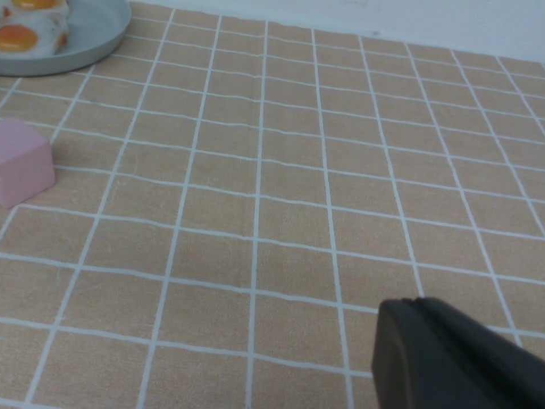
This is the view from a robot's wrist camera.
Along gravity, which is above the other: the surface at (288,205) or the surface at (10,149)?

surface at (10,149)

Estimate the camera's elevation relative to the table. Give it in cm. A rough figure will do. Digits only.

22

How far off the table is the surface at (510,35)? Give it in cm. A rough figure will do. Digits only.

2

